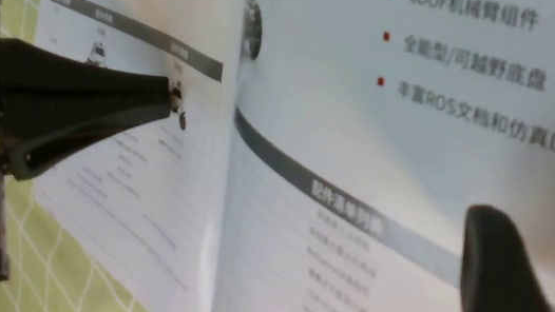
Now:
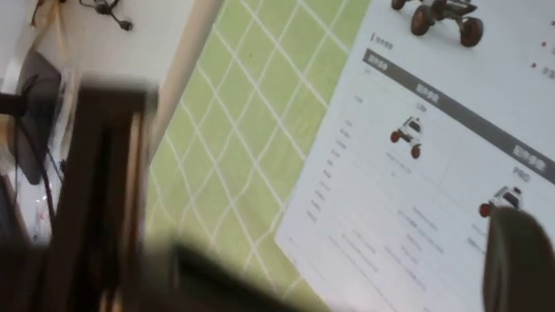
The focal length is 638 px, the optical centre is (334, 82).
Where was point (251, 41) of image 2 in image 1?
out of view
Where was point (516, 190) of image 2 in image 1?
[178, 83]
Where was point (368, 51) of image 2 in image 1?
out of view
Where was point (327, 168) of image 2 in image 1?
hidden
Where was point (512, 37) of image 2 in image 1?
out of view
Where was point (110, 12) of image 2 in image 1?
out of view
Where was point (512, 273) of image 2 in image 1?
on the gripper
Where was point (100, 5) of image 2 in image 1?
out of view
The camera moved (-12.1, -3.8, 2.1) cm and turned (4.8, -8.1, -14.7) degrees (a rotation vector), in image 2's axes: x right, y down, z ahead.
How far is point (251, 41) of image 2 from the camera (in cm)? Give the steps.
Match in image 1: out of view, so can't triangulate
Depth by eye ≈ 52.5 cm
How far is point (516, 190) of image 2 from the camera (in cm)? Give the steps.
Match in image 1: (178, 83)
Lens distortion: small
Without the rotation = (178, 83) rotated by (-4.8, 8.1, 14.7) degrees = (268, 108)
Parallax in x = 268 - 516 = -248 px
Pixels from centre = 268 - 334 = -66 px
Depth = (focal length · move right - pixels from centre · move ahead) / parallax = (638 · (-12.1) - (-66) · 2.1) / (-248) = (-7719.8 - (-138.6)) / (-248) = -7581.2 / (-248) = 30.6 cm
